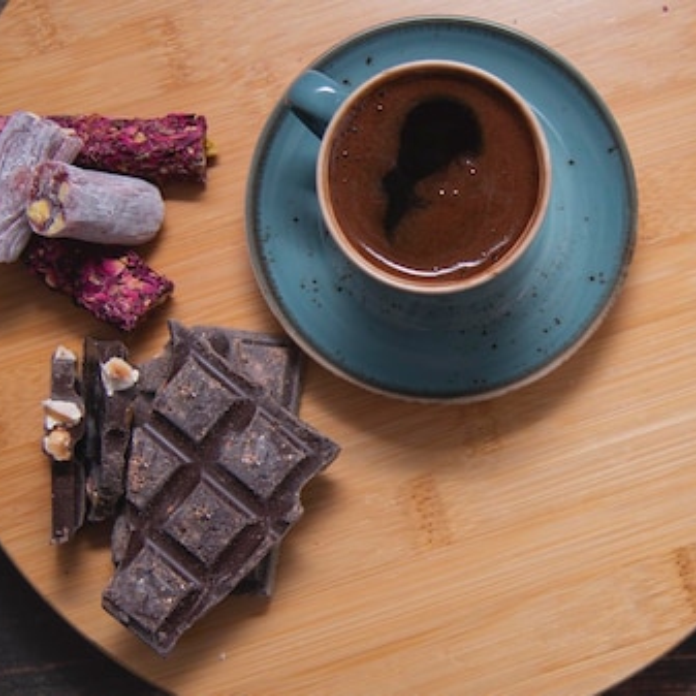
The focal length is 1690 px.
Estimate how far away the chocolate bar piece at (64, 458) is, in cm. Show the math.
Edge pixels: (62, 345), (65, 542)
Real size ≈ 6.2 cm
Size in the image = √((65 - 62)² + (542 - 345)²) = 197 px
Distance from the camera = focal length × real size / size in the image = 1690 × 6.2 / 197 = 53.2 cm
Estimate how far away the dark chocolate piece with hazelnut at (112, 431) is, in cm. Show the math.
Edge pixels: (108, 340), (110, 518)
Real size ≈ 5.6 cm
Size in the image = √((110 - 108)² + (518 - 340)²) = 178 px
Distance from the camera = focal length × real size / size in the image = 1690 × 5.6 / 178 = 53.2 cm
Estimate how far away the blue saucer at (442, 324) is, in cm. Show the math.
Edge pixels: (245, 209), (637, 209)
Real size ≈ 12.3 cm
Size in the image = 637 - 245 = 392 px
Distance from the camera = focal length × real size / size in the image = 1690 × 12.3 / 392 = 53.0 cm
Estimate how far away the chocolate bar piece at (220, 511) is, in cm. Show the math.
Edge pixels: (285, 346), (115, 619)
Real size ≈ 10.0 cm
Size in the image = √((285 - 115)² + (619 - 346)²) = 322 px
Distance from the camera = focal length × real size / size in the image = 1690 × 10.0 / 322 = 52.5 cm
